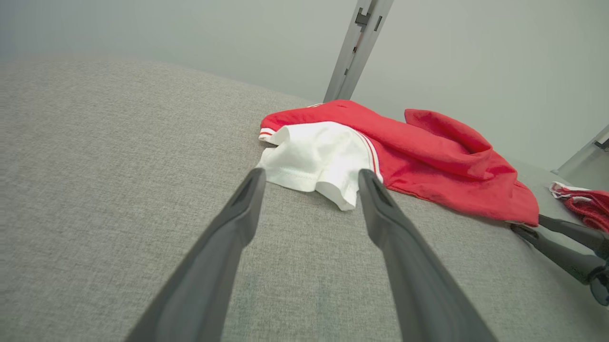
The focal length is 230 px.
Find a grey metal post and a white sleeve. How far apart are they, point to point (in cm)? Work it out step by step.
Grey metal post: pixel (357, 47), depth ≈ 61.1 cm
White sleeve: pixel (313, 157), depth ≈ 19.9 cm
Gap across the image ≈ 33.2 cm
Depth gap = 61.1 − 19.9 = 41.2 cm
Total distance = √(gap across the image² + depth gap²) = √(33.2² + 41.2²) = 52.9 cm
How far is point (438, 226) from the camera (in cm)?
22.6
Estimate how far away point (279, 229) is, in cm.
17.9
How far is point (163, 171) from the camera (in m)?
0.188
